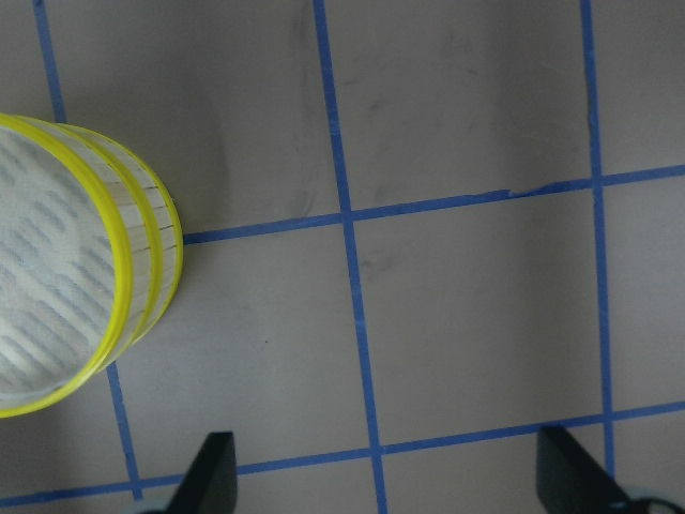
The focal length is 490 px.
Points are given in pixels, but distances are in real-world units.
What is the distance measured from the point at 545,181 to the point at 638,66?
12.9cm

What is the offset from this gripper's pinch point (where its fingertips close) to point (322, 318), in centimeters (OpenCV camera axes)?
(-3.6, 0.1, 30.6)

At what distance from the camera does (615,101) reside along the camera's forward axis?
443mm

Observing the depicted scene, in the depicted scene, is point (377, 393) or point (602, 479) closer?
point (602, 479)

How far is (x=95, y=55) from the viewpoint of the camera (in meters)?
0.426

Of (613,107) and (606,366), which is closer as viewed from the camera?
(613,107)

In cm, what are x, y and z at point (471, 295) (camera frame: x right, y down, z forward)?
(11.5, 3.9, 46.7)

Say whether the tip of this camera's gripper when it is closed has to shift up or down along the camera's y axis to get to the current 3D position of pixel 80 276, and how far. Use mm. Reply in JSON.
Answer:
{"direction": "up", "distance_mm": 43}

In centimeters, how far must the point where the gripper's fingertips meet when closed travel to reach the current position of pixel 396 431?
34.7

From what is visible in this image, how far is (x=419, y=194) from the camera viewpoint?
1.480 feet

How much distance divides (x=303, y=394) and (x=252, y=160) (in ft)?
0.743

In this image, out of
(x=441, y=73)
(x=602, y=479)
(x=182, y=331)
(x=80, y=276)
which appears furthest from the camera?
(x=182, y=331)

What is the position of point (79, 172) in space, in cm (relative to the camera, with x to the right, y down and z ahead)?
(-17.5, -5.3, 32.1)

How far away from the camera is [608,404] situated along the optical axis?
0.487 meters

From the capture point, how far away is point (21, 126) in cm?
32.4

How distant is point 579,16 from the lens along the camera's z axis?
1.416 ft

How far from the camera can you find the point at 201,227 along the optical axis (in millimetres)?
450

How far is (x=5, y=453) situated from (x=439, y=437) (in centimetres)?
42.4

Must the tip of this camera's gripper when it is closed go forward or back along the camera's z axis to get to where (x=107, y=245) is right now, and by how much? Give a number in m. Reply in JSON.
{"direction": "forward", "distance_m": 0.204}

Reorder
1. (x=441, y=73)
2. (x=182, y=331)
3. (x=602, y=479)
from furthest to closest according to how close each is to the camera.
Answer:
1. (x=182, y=331)
2. (x=441, y=73)
3. (x=602, y=479)

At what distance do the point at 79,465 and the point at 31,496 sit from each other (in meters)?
0.060

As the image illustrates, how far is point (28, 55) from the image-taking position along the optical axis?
0.424 m

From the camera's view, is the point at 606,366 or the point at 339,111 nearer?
the point at 339,111

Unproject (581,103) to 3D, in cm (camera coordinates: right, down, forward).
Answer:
(20.9, -13.5, 44.3)

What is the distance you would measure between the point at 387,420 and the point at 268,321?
5.99 inches

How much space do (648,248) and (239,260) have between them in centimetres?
38.3

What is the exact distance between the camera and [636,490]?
0.502 meters
